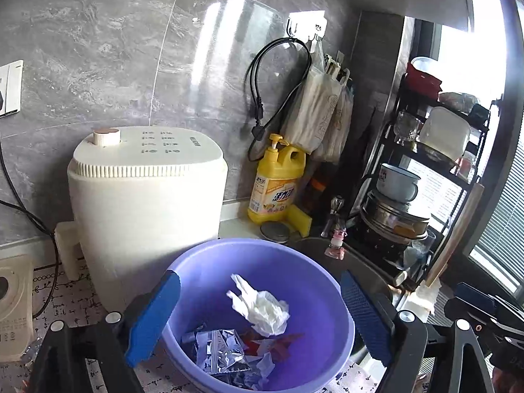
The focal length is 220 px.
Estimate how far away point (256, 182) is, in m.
0.572
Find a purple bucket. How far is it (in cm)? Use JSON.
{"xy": [335, 308], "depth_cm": 22.5}
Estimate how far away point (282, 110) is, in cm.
54.0
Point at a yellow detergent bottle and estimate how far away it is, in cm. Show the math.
Position in the image: (277, 186)
Edge pixels: (258, 224), (290, 144)
Span in pixels = sqrt((290 - 258)^2 + (224 - 144)^2) = 86 px
Real span ≈ 23.0 cm
Distance from the camera = focal length * real span / span in pixels = 220 * 23.0 / 86 = 58.8 cm
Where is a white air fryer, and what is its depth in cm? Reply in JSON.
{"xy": [146, 196], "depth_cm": 19.4}
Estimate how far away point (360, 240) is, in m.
0.618
